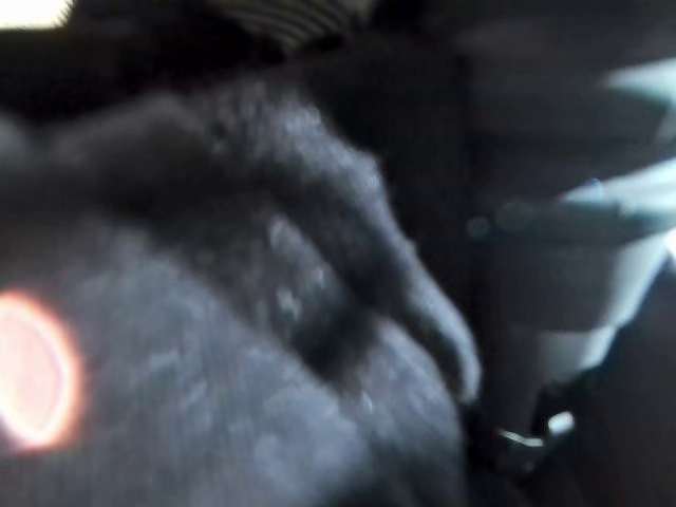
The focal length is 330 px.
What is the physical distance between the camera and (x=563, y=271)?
79 millimetres

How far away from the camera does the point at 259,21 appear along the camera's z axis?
82 millimetres

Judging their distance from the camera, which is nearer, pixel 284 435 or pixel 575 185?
pixel 284 435

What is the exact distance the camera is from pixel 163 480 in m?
0.05

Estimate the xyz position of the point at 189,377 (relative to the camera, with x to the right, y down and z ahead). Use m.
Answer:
(-0.030, 0.020, 0.063)

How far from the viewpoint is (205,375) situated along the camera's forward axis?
0.213 ft

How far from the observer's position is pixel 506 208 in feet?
0.30

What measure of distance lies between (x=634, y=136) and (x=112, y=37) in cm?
12.8

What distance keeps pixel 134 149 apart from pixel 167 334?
37 millimetres

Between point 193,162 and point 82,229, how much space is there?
24 millimetres

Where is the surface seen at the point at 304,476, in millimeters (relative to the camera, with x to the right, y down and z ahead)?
(-8, 40, 64)

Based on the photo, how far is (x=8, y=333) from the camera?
0.06 meters

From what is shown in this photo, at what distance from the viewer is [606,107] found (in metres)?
0.08

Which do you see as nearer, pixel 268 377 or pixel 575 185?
pixel 268 377

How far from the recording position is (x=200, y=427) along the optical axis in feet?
0.17

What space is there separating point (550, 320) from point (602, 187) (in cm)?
3.8

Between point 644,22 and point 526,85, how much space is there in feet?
0.08

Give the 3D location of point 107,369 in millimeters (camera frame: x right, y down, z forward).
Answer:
(-42, 17, 59)

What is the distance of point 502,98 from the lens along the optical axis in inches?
3.46

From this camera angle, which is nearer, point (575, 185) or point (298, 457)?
point (298, 457)
